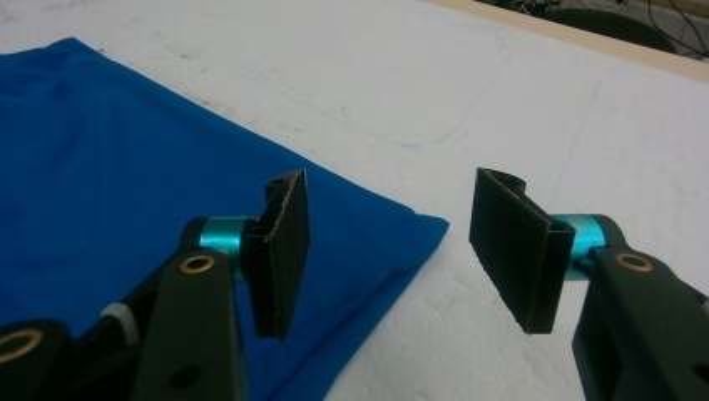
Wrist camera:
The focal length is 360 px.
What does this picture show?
It shows a black two-fingered gripper over a white surface with a blue cloth lying on it.

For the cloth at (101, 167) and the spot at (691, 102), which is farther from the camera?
spot at (691, 102)

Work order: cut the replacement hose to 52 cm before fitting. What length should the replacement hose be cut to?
The replacement hose should be cut to 52 cm.

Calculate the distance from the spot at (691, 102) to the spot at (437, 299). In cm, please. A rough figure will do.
26

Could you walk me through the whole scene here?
A blue cloth lies on a white, slightly marked surface, with one corner pointing toward the right. Two black gripper fingers with shiny teal parts reach in from the bottom left and bottom right. Beyond the far edge of the surface, some dark cables can be seen in the background.

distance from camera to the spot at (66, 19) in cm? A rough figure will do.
35

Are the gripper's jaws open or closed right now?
They're open.

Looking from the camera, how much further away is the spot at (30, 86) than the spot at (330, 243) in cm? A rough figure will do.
9

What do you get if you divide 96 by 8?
It's 12.

